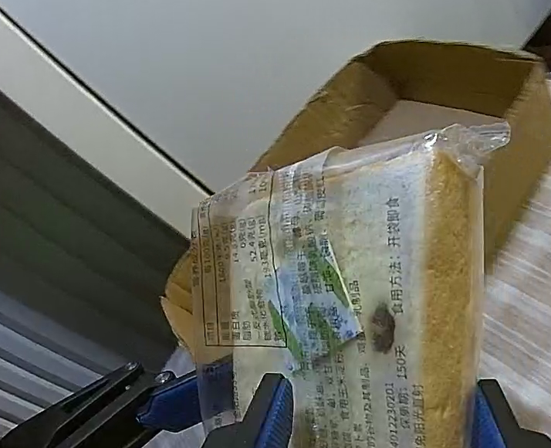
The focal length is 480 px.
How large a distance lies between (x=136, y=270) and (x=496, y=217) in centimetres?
39.8

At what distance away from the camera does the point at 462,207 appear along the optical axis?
96mm

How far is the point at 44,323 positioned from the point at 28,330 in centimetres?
2.0

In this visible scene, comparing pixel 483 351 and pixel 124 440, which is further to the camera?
pixel 483 351

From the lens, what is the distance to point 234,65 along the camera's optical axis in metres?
0.368

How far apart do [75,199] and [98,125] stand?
0.521ft

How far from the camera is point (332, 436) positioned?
105 mm

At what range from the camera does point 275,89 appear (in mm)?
393

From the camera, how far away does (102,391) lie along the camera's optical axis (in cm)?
16.8

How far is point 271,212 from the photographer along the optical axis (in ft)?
0.429

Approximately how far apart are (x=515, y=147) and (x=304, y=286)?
0.529 ft

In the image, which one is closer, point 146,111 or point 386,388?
point 386,388

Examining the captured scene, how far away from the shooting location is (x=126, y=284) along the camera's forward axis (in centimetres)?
51.5

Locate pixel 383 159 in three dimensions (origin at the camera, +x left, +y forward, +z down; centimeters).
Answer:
(-2.4, 10.5, -1.5)

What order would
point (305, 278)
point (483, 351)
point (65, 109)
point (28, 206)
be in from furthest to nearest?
point (28, 206)
point (65, 109)
point (483, 351)
point (305, 278)

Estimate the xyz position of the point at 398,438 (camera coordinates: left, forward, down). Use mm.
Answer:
(-25, 92, 46)

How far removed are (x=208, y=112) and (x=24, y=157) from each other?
0.655ft

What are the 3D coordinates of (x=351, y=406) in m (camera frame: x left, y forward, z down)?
(-0.016, 0.102, 0.042)

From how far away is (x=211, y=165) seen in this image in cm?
38.6

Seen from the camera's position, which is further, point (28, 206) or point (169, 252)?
point (169, 252)

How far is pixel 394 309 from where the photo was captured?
0.319ft

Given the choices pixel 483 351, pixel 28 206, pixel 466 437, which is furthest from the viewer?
pixel 28 206

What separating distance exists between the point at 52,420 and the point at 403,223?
14.9cm
